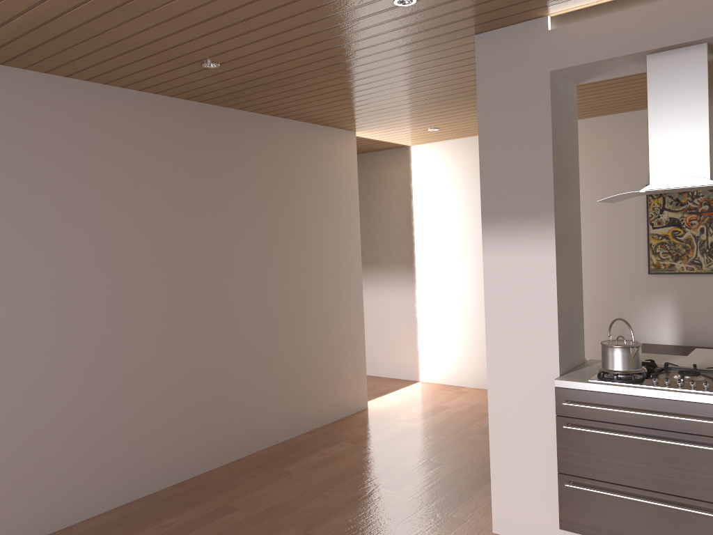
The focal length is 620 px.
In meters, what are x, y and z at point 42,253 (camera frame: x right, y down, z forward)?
(-1.84, -0.08, 3.61)

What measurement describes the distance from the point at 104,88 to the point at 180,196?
0.85 meters

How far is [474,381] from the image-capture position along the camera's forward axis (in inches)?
264

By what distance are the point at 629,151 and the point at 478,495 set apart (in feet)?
11.4

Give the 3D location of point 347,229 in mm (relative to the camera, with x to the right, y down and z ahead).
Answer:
(-89, -360, 5851)

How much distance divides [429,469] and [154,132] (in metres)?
3.02

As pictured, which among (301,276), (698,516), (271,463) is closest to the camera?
(698,516)

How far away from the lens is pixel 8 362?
3453 millimetres

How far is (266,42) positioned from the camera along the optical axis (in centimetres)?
326

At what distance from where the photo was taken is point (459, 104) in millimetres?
4954

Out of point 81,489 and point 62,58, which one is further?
point 81,489

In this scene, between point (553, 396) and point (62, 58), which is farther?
point (62, 58)

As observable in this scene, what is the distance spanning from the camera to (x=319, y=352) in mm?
5520

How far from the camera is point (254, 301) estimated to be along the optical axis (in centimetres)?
491

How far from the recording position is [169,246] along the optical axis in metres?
4.29

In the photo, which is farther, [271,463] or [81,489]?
[271,463]

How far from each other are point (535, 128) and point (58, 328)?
9.62ft

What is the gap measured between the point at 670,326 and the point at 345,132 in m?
3.43

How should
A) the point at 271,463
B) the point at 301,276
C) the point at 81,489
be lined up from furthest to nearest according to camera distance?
the point at 301,276 → the point at 271,463 → the point at 81,489

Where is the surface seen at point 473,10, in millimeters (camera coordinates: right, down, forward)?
(556, -1220, 2929)

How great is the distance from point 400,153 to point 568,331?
4.27 metres

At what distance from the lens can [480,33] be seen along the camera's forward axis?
3272 mm

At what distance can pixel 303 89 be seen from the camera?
4272 mm
